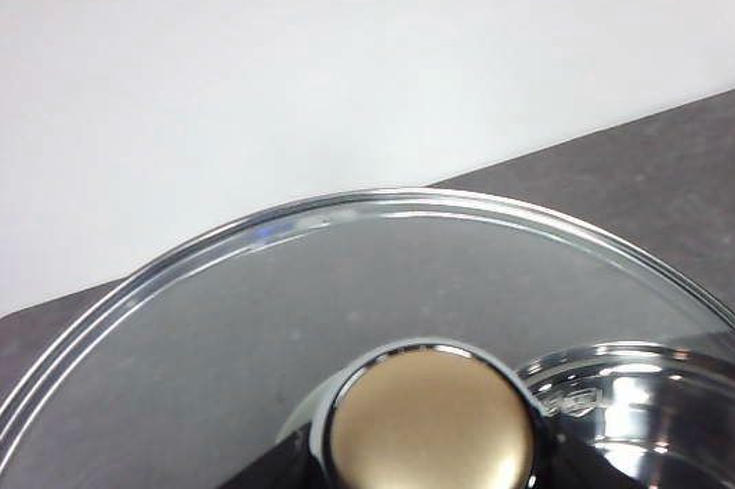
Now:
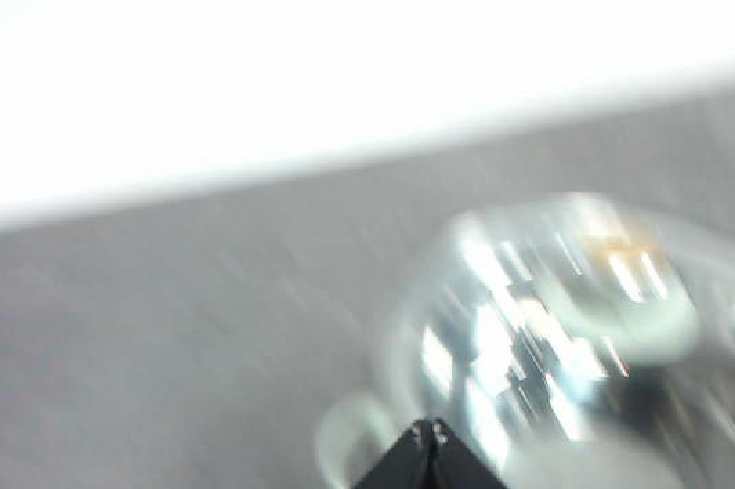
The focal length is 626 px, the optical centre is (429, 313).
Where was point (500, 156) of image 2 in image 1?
hidden
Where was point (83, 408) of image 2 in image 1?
out of view
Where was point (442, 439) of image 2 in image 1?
on the gripper
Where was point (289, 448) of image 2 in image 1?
out of view
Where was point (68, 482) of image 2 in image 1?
out of view
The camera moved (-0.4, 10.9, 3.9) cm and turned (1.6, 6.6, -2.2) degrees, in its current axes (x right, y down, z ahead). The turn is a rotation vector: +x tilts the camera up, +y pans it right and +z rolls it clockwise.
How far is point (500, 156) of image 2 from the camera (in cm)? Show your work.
In image 1: hidden, so can't triangulate
Depth ≈ 73.1 cm
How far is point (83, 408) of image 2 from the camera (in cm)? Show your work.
In image 1: out of view, so can't triangulate
Depth ≈ 46.8 cm
